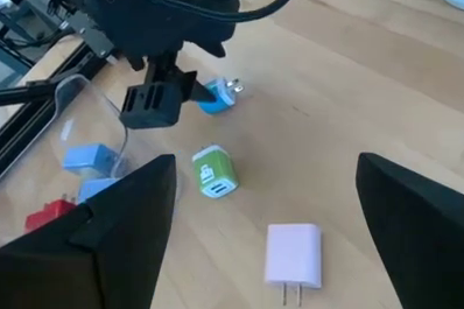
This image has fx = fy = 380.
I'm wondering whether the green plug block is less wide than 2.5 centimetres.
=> nope
